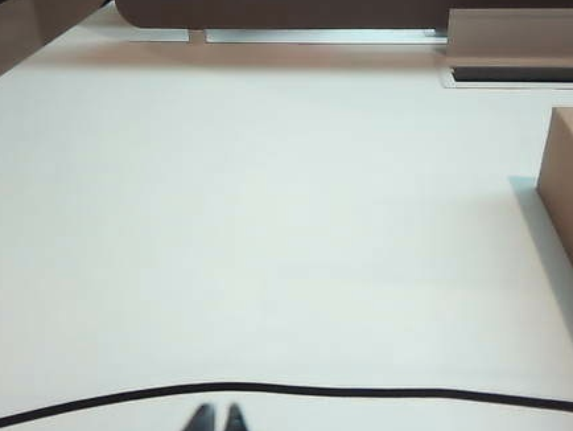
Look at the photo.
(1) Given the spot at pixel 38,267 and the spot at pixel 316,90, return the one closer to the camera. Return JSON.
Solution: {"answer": "spot at pixel 38,267"}
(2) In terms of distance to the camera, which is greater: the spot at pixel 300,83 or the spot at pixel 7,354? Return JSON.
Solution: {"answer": "spot at pixel 300,83"}
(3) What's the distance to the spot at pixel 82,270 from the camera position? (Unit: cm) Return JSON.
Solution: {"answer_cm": 37.9}
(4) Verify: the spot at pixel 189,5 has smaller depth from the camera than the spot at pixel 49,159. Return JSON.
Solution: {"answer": false}
